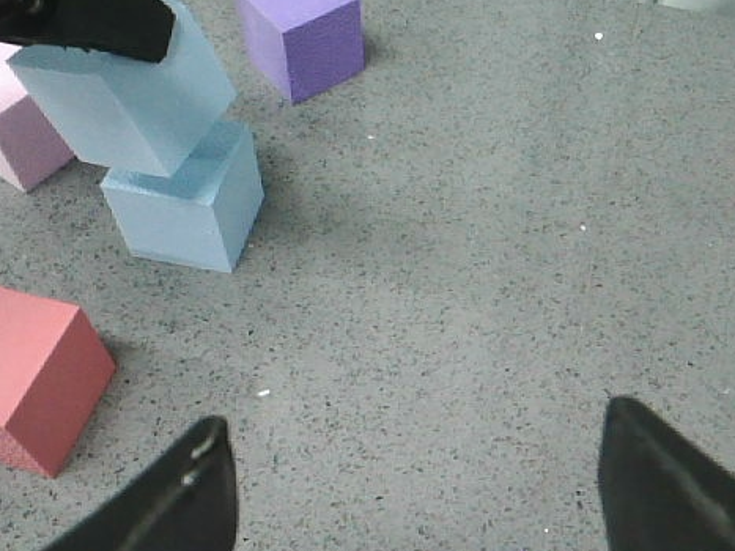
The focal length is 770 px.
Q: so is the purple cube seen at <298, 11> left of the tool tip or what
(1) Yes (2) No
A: (1) Yes
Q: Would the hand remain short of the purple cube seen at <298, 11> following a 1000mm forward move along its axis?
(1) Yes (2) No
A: (2) No
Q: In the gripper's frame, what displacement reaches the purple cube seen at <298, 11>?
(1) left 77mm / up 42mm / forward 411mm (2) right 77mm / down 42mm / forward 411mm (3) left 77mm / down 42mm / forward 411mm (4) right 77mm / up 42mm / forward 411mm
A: (1) left 77mm / up 42mm / forward 411mm
